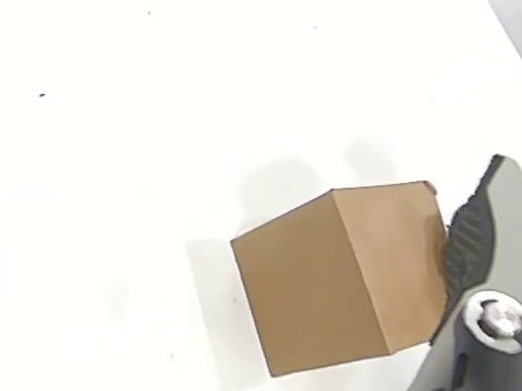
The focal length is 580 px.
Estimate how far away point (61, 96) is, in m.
0.311
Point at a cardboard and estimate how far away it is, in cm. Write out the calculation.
Position in the image: (345, 279)
Opposite edges: (326, 194), (372, 356)
Apparent size = sqrt((372 - 326)^2 + (356 - 194)^2) = 168 px
Actual size ≈ 7.9 cm
Depth = focal length * actual size / apparent size = 580 * 7.9 / 168 = 27.3 cm
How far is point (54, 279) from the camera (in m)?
0.265
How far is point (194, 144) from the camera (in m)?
0.353
